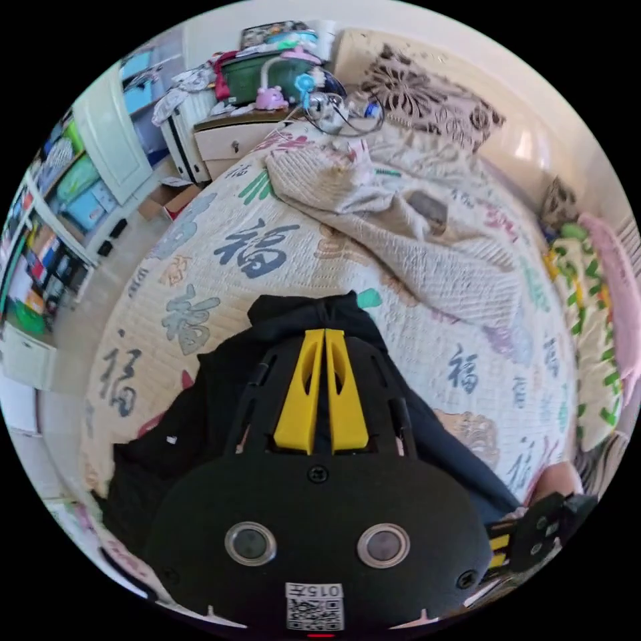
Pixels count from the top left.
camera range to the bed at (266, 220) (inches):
10.2
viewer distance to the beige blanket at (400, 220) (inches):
8.6
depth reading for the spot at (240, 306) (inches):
8.2
